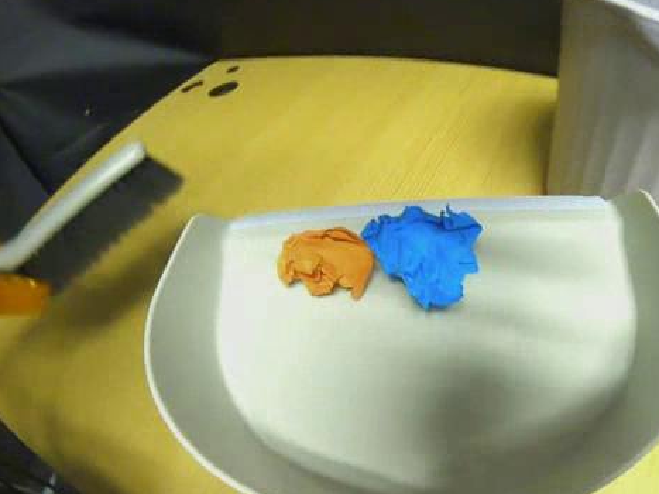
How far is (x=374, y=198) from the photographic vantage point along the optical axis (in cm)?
33.5

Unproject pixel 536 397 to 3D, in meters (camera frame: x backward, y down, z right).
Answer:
(-0.137, 0.059, 0.072)

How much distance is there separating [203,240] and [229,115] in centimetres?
35.1

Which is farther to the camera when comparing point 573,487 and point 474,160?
point 474,160

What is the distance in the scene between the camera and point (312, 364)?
0.550ft

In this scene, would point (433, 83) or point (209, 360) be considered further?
point (433, 83)

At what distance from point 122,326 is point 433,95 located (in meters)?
0.370

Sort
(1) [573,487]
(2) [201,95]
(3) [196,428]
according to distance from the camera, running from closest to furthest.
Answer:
(1) [573,487], (3) [196,428], (2) [201,95]

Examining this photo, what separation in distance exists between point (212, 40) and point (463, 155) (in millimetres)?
473

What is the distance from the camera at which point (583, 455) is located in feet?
0.369

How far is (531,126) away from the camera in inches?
14.29

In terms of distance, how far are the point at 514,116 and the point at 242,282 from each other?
0.315 m

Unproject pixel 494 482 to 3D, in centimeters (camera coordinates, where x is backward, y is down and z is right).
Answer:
(-12.1, 8.7, 5.2)

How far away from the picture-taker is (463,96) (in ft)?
1.371

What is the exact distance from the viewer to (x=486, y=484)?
0.122 metres

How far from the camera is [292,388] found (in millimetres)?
163

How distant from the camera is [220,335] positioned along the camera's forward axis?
18.5cm

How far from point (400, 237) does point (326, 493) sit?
0.113m

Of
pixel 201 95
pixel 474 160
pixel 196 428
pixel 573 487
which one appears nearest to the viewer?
pixel 573 487

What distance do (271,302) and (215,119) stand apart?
39.0 centimetres

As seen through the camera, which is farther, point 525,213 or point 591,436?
point 525,213

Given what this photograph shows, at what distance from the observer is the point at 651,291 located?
0.451ft

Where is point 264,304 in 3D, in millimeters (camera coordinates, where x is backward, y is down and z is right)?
(-188, 26, -28)
